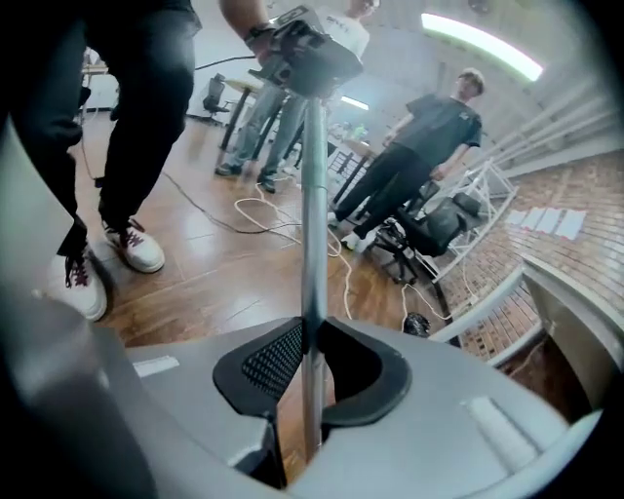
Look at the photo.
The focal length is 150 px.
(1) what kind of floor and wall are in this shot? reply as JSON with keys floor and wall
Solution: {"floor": "brown wood-look floor", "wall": "brick"}
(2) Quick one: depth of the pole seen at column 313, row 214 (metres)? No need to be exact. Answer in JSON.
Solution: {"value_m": 0.1}
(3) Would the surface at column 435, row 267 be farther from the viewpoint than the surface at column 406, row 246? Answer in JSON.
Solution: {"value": true}
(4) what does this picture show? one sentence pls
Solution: A wide-angle gripper camera view of black jaws around a metal pole, with people standing in a room behind it.
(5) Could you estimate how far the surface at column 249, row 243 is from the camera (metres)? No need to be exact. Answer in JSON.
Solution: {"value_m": 0.6}
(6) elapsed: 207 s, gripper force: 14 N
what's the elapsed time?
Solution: 207 s
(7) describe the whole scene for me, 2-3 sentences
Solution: A fisheye view of an indoor workspace shows a metal pole held between two black gripper jaws, with a person's hand at a black device on its upper end. Several people stand around on a brown wood-look floor with loose cables running across it. A black office chair and a brick wall with sheets of paper on it are on the right.
